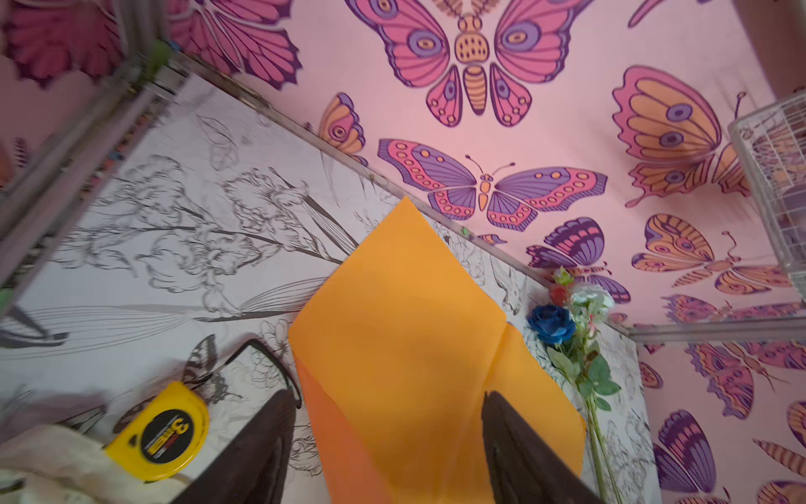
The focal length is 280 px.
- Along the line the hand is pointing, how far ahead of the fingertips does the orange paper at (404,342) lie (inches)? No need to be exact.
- The approach depth from the fingertips to the orange paper at (404,342) is about 9 inches.
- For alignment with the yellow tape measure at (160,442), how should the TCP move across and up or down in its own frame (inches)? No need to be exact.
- Aligning the claw with the yellow tape measure at (160,442) in the end effector's frame takes 7 inches left and 5 inches down.
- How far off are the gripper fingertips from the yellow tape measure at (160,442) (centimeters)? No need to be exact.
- From the fingertips, the distance to the yellow tape measure at (160,442) comes to 24 centimeters.
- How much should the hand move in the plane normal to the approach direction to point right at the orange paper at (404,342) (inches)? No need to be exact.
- The alignment correction needed for the orange paper at (404,342) in the tool frame is 1 inch right and 8 inches down.
